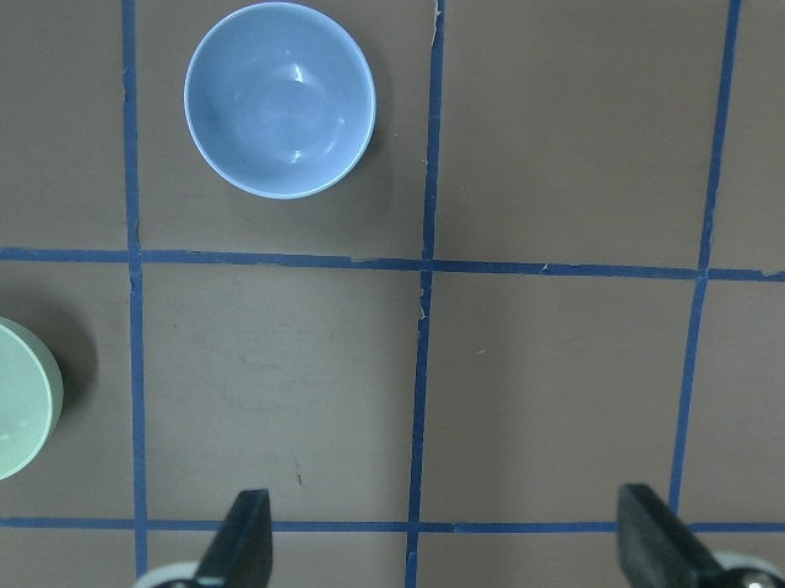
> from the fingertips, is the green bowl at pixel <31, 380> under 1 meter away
Yes.
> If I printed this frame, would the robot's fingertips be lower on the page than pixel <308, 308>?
Yes.
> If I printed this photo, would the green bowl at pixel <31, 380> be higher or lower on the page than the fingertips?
Higher.
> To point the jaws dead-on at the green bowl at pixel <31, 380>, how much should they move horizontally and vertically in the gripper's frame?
0.314 m to the left, then 0.046 m down.
